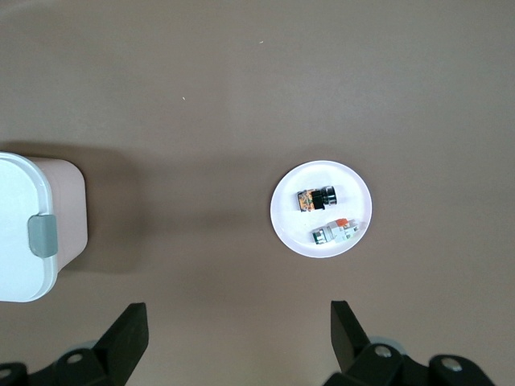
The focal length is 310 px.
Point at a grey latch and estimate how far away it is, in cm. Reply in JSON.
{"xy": [42, 225], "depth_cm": 45.7}
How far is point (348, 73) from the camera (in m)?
0.537
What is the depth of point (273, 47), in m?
0.535
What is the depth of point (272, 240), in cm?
60.7
